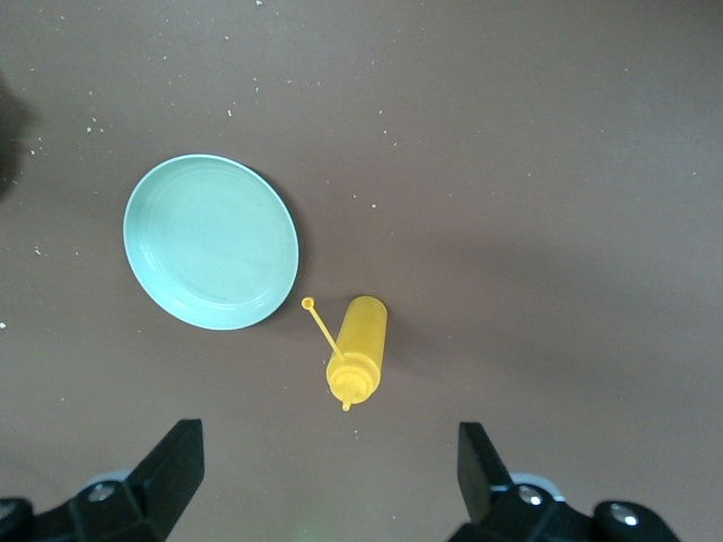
the point at (401, 402) distance from viewpoint: 548 mm
the point at (511, 285) distance from viewpoint: 485 mm
the point at (129, 411) distance from viewpoint: 596 mm
the point at (55, 444) distance from viewpoint: 626 mm
